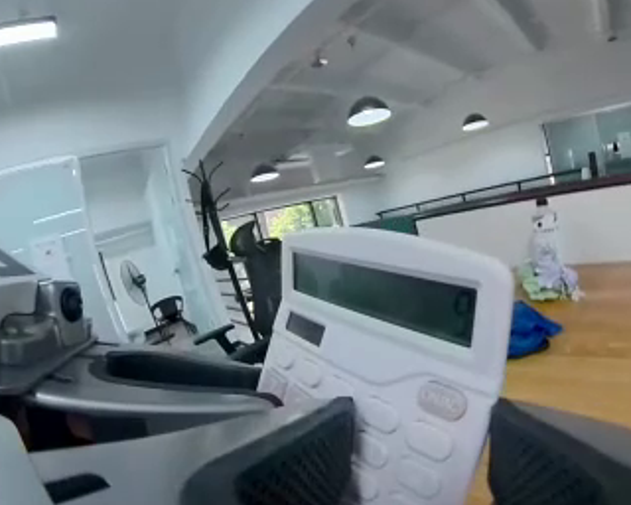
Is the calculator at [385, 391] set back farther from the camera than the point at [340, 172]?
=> No
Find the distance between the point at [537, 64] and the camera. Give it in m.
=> 3.839 m
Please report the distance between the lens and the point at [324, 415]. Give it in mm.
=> 88 mm
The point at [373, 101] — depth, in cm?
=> 305.1 cm
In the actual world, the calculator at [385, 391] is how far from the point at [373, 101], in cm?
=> 346.4 cm
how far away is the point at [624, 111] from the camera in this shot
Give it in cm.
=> 292.9 cm
